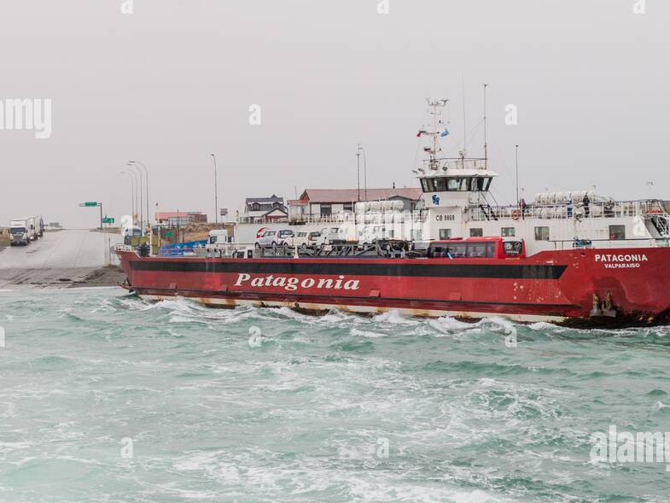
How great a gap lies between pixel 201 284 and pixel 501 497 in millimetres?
42344

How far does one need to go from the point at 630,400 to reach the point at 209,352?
710 inches

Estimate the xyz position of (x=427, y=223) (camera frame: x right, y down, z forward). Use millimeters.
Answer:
(5385, -1635, 47613)

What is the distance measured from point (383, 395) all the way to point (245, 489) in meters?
9.14

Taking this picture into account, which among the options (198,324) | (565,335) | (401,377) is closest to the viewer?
(401,377)

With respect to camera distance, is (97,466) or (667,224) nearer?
(97,466)

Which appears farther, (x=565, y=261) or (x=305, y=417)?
(x=565, y=261)

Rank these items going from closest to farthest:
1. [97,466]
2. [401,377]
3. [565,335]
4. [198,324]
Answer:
[97,466], [401,377], [565,335], [198,324]

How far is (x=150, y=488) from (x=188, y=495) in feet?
3.14

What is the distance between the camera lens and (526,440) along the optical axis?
18.1m

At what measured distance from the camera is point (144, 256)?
63614 mm

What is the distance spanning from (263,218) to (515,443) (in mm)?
45932

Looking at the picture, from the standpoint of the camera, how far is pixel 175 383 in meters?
27.1

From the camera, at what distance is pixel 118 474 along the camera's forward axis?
16649mm

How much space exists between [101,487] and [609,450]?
33.7 feet

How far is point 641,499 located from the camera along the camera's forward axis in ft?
45.3

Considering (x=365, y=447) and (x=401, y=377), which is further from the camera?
(x=401, y=377)

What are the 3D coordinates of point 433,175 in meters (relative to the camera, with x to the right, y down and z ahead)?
(5.67, -4.37, 47.14)

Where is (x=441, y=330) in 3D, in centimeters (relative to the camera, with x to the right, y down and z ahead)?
(493, 367, 3759)

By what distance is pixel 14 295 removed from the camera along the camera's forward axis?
68318 millimetres

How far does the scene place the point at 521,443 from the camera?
1786 cm

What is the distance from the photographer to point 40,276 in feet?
263

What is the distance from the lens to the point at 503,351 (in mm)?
31178
